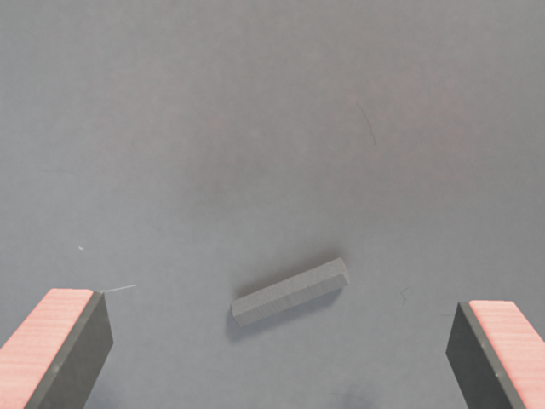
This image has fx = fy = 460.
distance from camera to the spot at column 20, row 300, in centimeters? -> 13.5 centimeters from the camera.
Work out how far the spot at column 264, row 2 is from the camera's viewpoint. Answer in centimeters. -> Depth: 9.8 centimeters.
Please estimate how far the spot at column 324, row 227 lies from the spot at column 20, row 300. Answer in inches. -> It's about 3.6 inches.
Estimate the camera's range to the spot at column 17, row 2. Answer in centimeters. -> I'd say 9.9 centimeters.
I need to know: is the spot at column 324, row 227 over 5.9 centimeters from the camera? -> Yes.
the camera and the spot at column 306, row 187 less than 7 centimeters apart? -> No.
